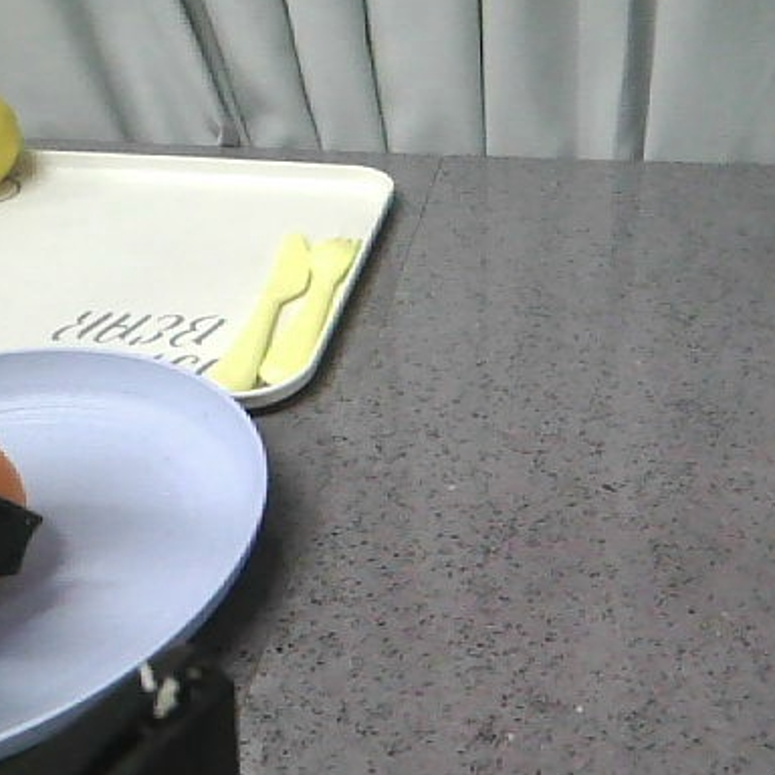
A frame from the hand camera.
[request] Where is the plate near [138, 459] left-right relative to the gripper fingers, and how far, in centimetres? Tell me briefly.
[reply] For the plate near [138, 459]: 16.4cm left.
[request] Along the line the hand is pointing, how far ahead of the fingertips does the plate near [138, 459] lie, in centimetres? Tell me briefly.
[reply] Something like 30.4cm.
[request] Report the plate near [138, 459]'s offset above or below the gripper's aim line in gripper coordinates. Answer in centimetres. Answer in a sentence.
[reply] Move the gripper 9.0cm down.
